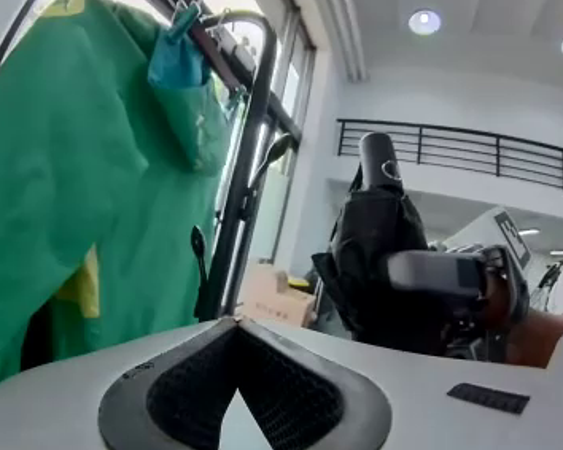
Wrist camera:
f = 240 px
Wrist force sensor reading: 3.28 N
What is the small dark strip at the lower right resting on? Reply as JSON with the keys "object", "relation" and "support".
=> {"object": "small dark strip", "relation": "on", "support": "pale flat surface"}
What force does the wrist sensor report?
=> The wrist sensor reports a force of 3.28 N.
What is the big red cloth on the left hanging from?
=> The cloth is green; it hangs from a dark rack.
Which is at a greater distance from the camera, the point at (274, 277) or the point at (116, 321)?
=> the point at (274, 277)
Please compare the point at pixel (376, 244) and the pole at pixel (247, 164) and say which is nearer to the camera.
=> the point at pixel (376, 244)
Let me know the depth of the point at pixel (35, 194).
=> 10.7cm
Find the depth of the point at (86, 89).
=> 14.0cm
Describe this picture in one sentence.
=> A low view across a pale surface shows black gripper fingers in front, green fabric hanging from a dark rack on the left, black equipment on the right, and a high white room with a railed upper level behind.
